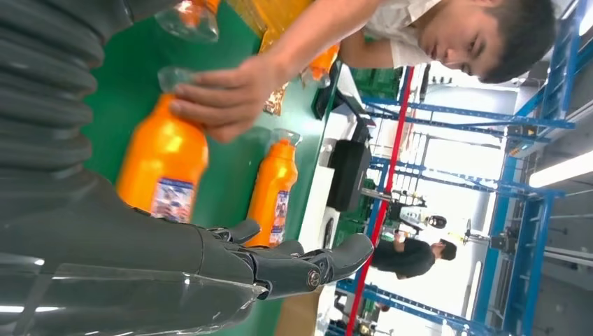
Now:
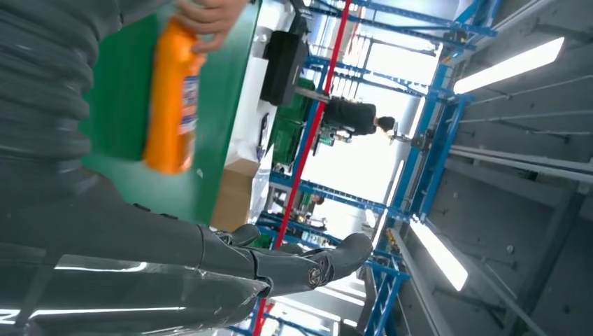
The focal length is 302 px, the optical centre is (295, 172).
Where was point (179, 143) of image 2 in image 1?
hidden
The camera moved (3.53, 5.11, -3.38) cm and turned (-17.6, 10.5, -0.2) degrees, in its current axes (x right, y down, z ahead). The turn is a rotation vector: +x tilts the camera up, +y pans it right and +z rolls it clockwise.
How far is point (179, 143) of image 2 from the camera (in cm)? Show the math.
Match in image 1: hidden, so can't triangulate
Depth by eye ≈ 53.2 cm
